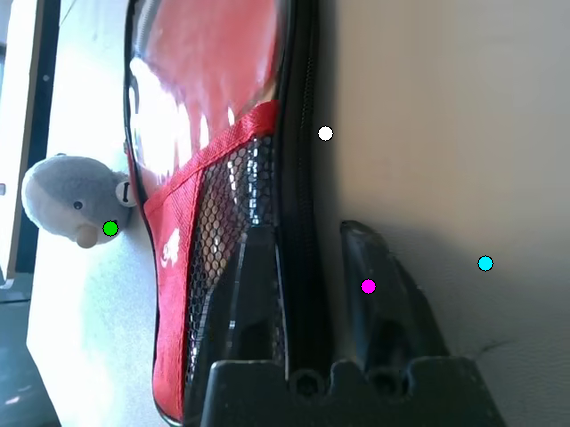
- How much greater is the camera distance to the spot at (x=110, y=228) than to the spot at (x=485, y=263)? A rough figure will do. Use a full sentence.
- The spot at (x=110, y=228) sits deeper in the scene than the spot at (x=485, y=263), by 202 millimetres.
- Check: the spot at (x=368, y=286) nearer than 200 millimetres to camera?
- Yes
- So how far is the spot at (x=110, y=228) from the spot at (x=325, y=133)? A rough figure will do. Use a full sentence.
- The spot at (x=110, y=228) and the spot at (x=325, y=133) sit about 234 millimetres from each other.
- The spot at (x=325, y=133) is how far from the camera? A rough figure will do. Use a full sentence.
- The range from the camera to the spot at (x=325, y=133) is 128 millimetres.
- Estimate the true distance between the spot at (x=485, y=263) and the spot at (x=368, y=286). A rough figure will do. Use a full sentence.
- A straight line from the spot at (x=485, y=263) to the spot at (x=368, y=286) would be 32 millimetres long.
